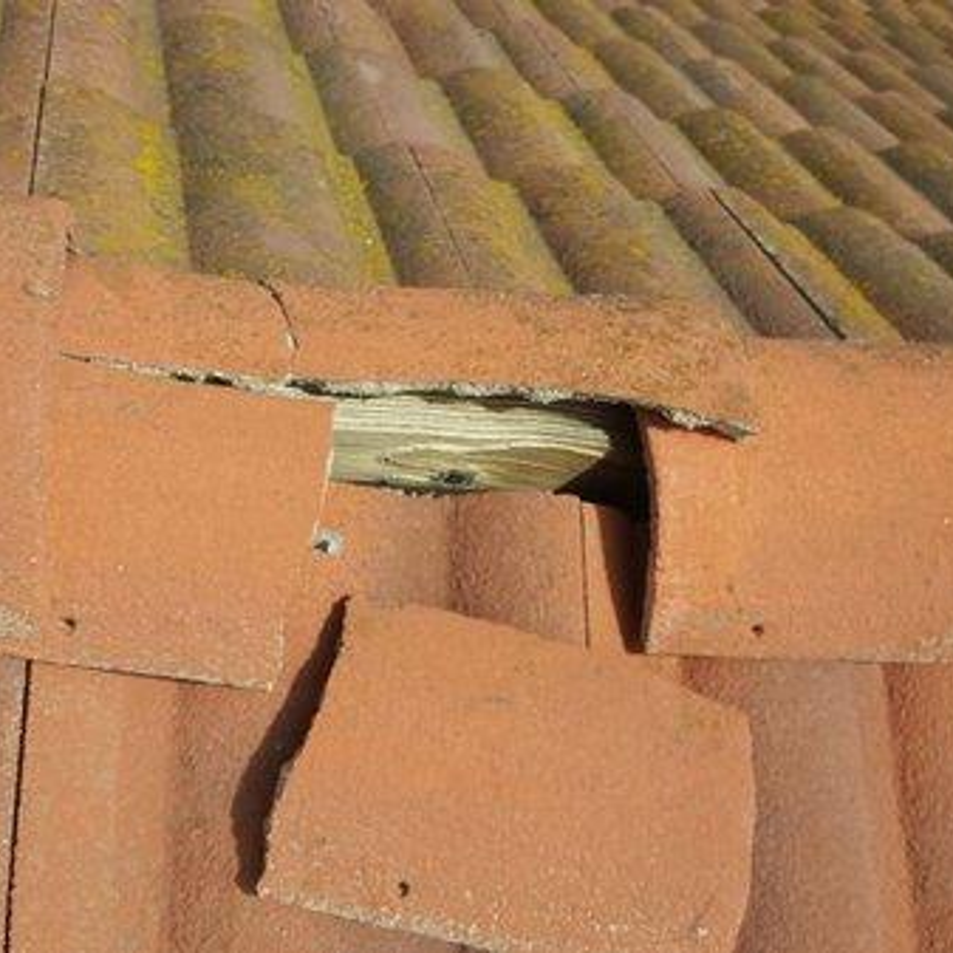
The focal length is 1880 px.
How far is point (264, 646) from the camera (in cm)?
113.7
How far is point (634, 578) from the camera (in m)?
1.23
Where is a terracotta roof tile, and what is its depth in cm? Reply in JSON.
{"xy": [866, 182], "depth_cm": 185.0}
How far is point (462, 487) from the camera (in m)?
1.27
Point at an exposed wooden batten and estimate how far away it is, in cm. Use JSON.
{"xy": [487, 445], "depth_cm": 123.9}
